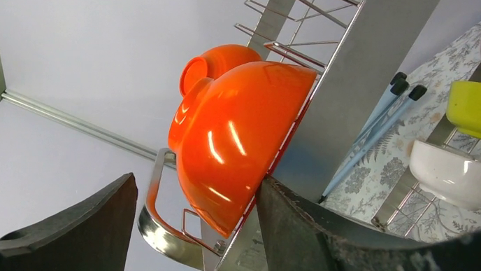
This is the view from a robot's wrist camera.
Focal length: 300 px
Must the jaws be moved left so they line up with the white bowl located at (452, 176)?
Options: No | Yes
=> No
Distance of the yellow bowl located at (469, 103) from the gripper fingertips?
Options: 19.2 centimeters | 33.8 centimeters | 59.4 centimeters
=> 33.8 centimeters
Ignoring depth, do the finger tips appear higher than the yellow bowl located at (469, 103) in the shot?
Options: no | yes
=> no
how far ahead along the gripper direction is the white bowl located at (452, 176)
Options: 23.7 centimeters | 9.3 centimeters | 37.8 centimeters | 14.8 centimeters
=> 9.3 centimeters
